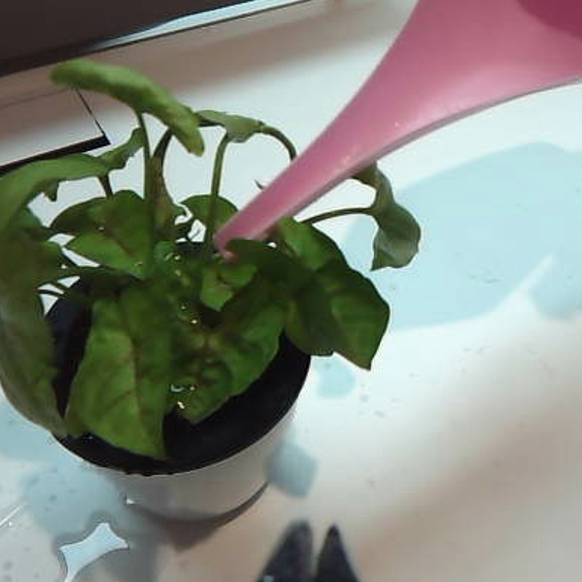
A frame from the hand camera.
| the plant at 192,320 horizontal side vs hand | left |
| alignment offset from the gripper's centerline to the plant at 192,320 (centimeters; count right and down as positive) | [-7, 6] |
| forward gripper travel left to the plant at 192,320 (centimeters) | 16 |
